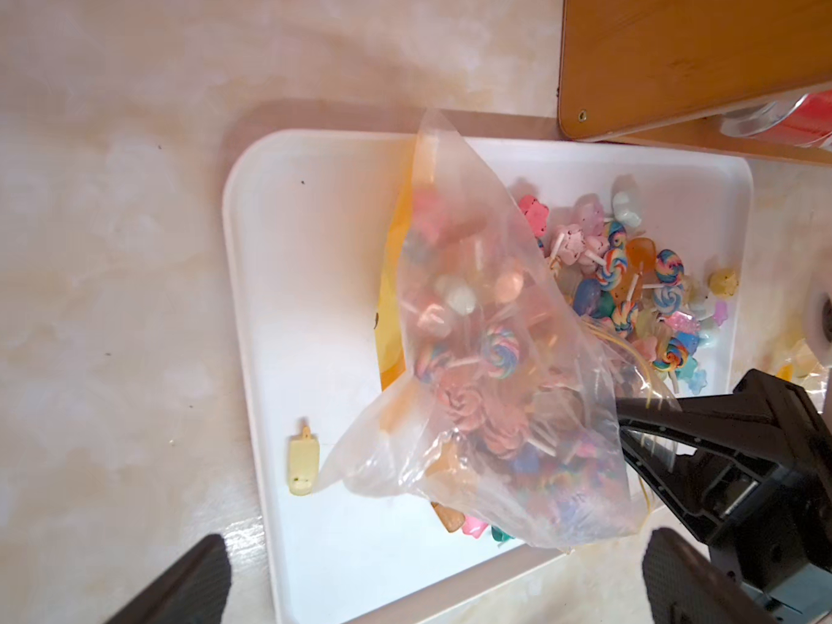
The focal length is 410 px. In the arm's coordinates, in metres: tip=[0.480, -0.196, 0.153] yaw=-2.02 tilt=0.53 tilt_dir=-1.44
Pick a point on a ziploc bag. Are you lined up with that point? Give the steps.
Ziploc bag: pixel (487, 352)
Where the gripper would land: (318, 377)
Offset right in the picture: about 0.053 m
Offset up in the picture: about 0.024 m
Picture right, in the arm's axes = (cos(yaw), sin(yaw)) = (cos(-2.02), sin(-2.02)) = (-0.434, -0.901)
Picture up, in the arm's axes = (-sin(yaw), cos(yaw)) = (0.901, -0.434)
Move = offset right * picture right + offset up * picture up = 0.053 * (-0.434, -0.901) + 0.024 * (0.901, -0.434) = (-0.001, -0.058) m
New position = tip + move = (0.480, -0.196) + (-0.001, -0.058) = (0.479, -0.254) m
Distance to move = sqrt((-0.001)^2 + (-0.058)^2) = 0.058 m
Lined up (within 0.02 m)? 0.058 >= 0.02, so no
